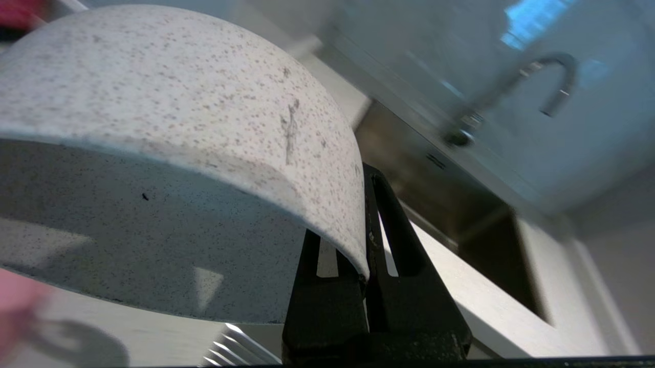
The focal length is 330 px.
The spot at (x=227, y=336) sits 278 millimetres from the camera.
